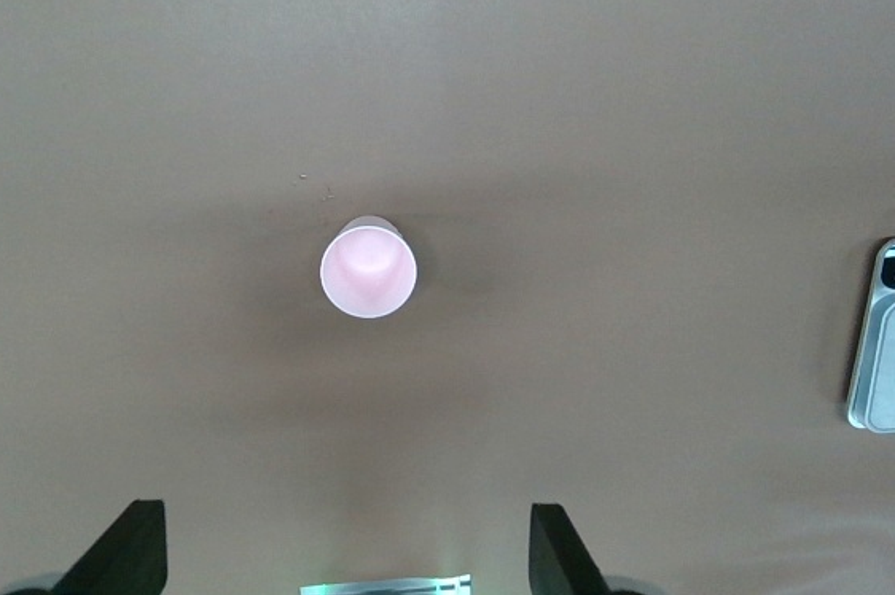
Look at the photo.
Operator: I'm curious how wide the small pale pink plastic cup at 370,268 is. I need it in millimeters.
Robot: About 78 millimeters.
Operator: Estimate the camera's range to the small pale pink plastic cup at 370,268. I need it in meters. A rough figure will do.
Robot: About 0.53 meters.
